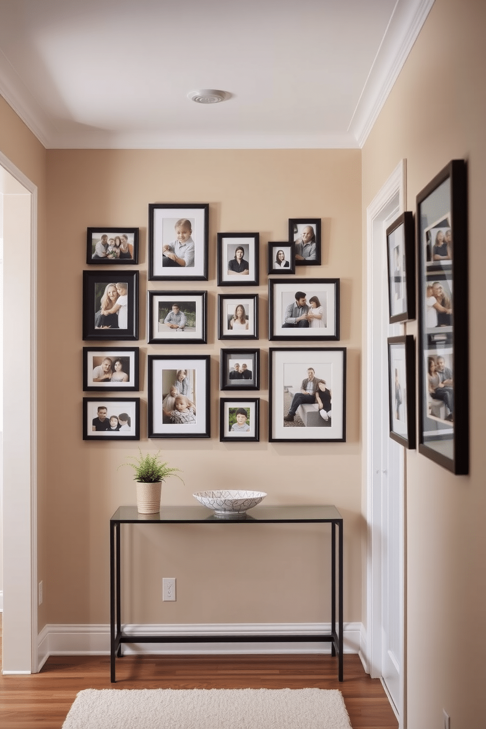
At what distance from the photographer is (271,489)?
352 cm

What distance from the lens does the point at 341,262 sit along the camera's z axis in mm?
3512

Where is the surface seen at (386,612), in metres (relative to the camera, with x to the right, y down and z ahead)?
(0.71, 1.23, 3.22)

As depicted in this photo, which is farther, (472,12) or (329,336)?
(329,336)

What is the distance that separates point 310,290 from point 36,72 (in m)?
1.67

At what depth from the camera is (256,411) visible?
3.50 metres

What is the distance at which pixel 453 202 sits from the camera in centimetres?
174

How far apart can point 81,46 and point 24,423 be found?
1.75 metres

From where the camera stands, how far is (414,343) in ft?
7.50

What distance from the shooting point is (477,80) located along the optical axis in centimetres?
165

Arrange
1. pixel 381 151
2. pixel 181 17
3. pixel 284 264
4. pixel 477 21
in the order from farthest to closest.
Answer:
pixel 284 264 > pixel 381 151 > pixel 181 17 > pixel 477 21

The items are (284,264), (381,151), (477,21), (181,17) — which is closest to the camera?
(477,21)

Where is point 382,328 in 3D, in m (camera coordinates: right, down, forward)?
(0.70, -0.18, 3.25)

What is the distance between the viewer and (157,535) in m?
3.52

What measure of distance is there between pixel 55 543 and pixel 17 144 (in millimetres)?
2053

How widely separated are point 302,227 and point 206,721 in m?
2.43

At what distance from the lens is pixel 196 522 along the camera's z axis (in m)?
3.17

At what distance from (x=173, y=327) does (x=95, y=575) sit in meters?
1.41

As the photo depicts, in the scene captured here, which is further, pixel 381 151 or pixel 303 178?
pixel 303 178

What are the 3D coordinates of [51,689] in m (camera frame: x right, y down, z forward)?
(-0.91, 1.55, 3.09)

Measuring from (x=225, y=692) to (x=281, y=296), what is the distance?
6.47ft

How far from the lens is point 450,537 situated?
6.20ft

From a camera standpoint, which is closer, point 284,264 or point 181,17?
point 181,17
